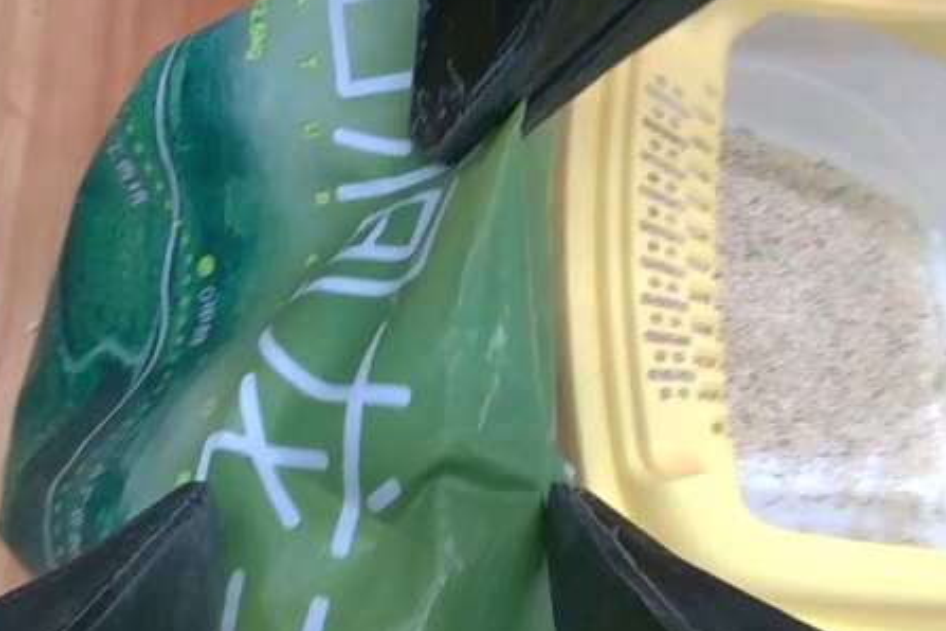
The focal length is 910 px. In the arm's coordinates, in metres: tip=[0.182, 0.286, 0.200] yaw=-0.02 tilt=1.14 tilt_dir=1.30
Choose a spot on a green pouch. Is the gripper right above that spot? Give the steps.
Green pouch: at (290, 354)
Spot straight below the gripper: (348, 511)
Gap right in the image ≈ -0.005 m
Gap up in the image ≈ 0.029 m
Image right, in the arm's axes = (cos(yaw), sin(yaw)) = (cos(-0.02), sin(-0.02)) = (1.000, -0.020)
Image up, in the arm's axes = (-sin(yaw), cos(yaw)) = (0.020, 1.000)
Move = gap right × image right + gap up × image up = -0.005 × (1.000, -0.020) + 0.029 × (0.020, 1.000) = (-0.004, 0.029) m
New position = tip + move = (0.182, 0.286) + (-0.004, 0.029) = (0.178, 0.315) m
Length of the move = √((-0.004)² + 0.029²) = 0.029 m
Lined up (within 0.02 m)? 0.029 ≥ 0.02, so no
